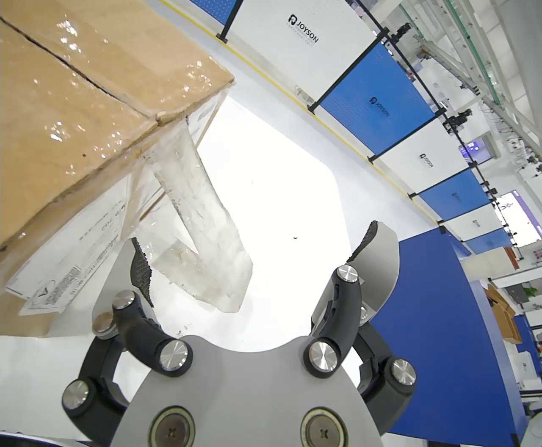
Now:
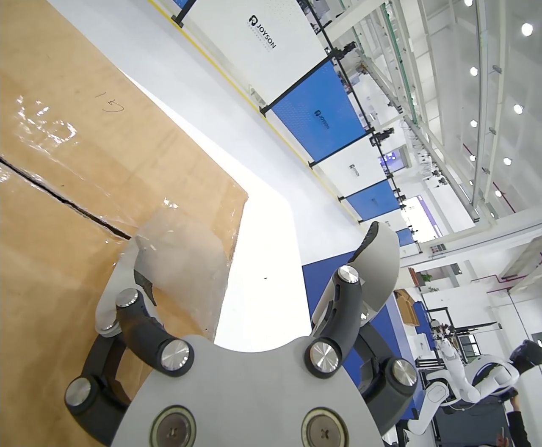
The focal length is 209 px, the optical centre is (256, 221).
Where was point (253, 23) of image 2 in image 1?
[293, 22]
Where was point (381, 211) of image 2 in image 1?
[466, 209]
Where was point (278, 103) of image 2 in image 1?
[327, 97]
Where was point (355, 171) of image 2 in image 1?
[427, 161]
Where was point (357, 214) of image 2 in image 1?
[435, 214]
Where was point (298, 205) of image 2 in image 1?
[356, 202]
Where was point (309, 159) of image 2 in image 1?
[368, 153]
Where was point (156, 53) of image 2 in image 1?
hidden
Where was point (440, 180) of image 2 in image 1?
[538, 168]
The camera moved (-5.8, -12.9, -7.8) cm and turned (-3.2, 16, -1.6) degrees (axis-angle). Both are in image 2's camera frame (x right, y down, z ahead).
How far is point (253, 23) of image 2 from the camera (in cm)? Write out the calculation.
Match in image 1: (293, 22)
Lens distortion: too large to triangulate
Depth by eye ~ 210.8 cm
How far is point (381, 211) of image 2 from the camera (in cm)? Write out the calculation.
Match in image 1: (466, 209)
Lens distortion: too large to triangulate
Depth by eye ~ 447.5 cm
